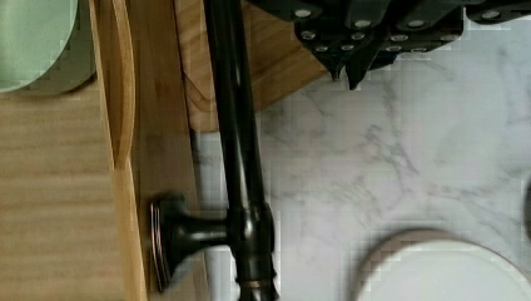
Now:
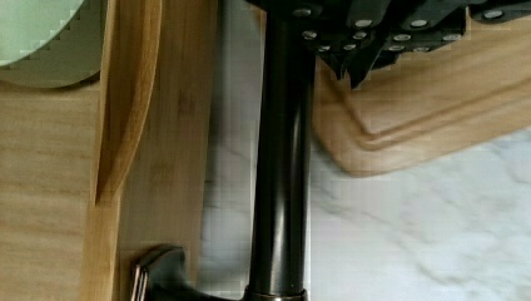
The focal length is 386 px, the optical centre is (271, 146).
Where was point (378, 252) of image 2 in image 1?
hidden
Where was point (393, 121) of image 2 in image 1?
hidden
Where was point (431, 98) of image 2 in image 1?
hidden
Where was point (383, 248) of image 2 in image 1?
hidden
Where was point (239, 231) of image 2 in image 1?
hidden
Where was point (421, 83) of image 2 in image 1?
hidden
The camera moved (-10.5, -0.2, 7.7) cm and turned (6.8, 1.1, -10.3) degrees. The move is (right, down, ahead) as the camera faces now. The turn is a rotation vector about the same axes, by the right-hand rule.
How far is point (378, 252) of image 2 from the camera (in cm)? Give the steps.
Same point in image 1: hidden, so can't triangulate
Estimated depth ~ 22.7 cm
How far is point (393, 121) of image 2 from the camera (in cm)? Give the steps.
Same point in image 1: hidden, so can't triangulate
Estimated depth ~ 21.9 cm
